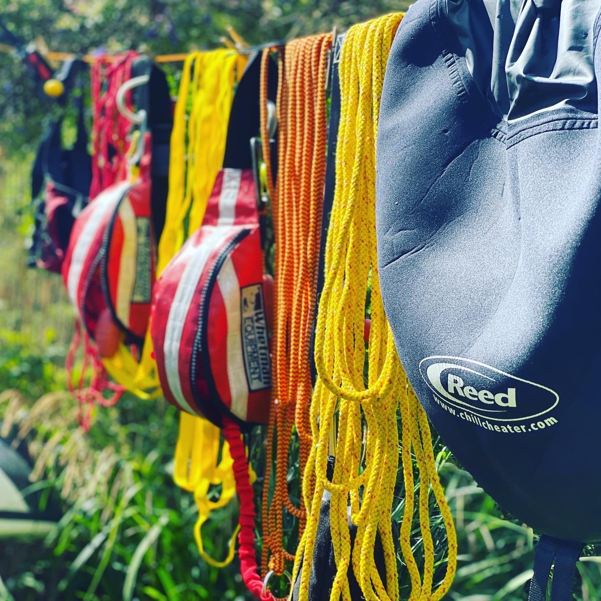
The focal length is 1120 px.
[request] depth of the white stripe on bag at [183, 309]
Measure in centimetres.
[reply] Around 136.7 centimetres.
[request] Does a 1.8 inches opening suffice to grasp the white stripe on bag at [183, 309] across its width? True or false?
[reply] true
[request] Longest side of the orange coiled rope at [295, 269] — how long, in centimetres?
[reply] Approximately 64.0 centimetres.
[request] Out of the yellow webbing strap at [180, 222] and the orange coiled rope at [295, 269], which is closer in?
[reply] The orange coiled rope, by the look of it.
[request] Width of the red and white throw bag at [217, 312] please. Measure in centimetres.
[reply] Just about 13.8 centimetres.
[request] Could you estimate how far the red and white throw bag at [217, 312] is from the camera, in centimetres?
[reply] Close to 135.5 centimetres.
